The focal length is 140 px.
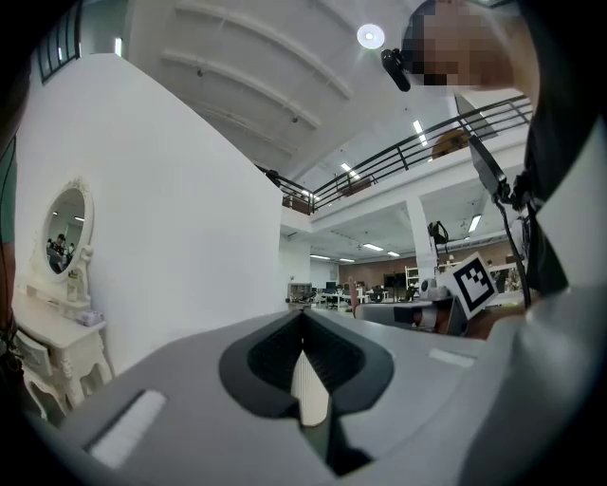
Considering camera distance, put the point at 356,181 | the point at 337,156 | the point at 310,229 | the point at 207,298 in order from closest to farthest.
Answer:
the point at 207,298 → the point at 356,181 → the point at 310,229 → the point at 337,156

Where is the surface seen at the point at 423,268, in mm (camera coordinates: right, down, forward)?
(1691, 344, 1641)

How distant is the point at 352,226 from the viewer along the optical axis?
379.5cm

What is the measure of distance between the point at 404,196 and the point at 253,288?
2.508 m

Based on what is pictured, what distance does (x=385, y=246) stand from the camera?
17.508 feet

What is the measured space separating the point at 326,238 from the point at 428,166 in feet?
10.693

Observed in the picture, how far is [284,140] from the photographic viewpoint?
15.228ft

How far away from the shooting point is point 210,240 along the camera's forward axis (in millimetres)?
926

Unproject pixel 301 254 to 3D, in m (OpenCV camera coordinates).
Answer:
(-0.036, 0.381, 4.783)

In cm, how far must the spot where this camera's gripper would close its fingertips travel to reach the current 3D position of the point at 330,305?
705.9

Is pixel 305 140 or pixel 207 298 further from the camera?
pixel 305 140

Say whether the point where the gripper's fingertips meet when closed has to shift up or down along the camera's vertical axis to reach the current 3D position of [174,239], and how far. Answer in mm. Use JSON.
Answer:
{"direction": "up", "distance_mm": 79}

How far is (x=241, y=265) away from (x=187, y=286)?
1.345 ft

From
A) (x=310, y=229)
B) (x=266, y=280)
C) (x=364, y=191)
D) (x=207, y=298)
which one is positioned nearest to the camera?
(x=207, y=298)

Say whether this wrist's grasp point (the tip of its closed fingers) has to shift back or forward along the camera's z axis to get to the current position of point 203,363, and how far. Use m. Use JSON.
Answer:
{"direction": "back", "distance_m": 0.067}

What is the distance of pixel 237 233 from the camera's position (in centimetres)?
107.0

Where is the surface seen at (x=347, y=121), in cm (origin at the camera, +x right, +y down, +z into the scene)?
(135.0, -364.9, 340.1)

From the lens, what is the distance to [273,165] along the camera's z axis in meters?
5.789

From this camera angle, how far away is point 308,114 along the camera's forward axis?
3.821 metres

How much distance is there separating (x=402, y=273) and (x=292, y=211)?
5657 millimetres

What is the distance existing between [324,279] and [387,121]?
6.649 m

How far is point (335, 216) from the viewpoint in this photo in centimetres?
312.1

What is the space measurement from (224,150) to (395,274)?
722.9 centimetres

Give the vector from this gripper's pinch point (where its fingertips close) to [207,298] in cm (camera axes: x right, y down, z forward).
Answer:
(-65.5, 32.2, 73.1)

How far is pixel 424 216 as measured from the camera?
173.5 cm

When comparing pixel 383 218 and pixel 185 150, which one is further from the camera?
pixel 383 218

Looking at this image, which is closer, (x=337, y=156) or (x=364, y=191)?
(x=364, y=191)
